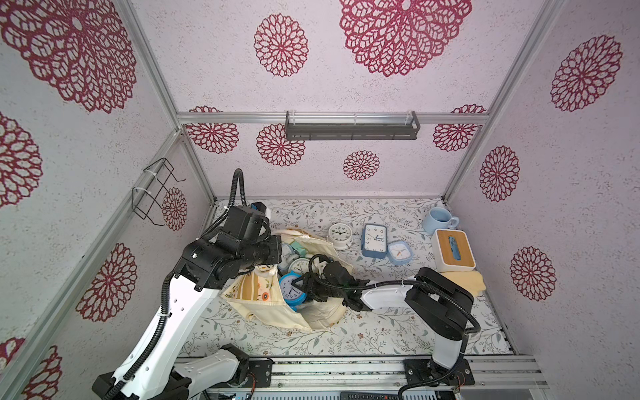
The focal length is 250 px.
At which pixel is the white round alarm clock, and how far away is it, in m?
(341, 233), 1.050 m
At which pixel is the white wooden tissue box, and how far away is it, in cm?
(447, 250), 97.8 cm
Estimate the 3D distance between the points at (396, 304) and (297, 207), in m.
0.722
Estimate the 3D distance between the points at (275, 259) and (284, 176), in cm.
68.9
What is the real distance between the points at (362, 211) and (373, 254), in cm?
25.3
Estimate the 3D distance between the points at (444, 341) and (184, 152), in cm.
111.3
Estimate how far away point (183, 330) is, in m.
0.398
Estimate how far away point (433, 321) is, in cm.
50.4
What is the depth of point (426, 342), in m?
0.815
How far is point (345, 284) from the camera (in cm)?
70.9
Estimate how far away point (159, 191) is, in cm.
80.7
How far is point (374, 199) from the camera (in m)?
1.238
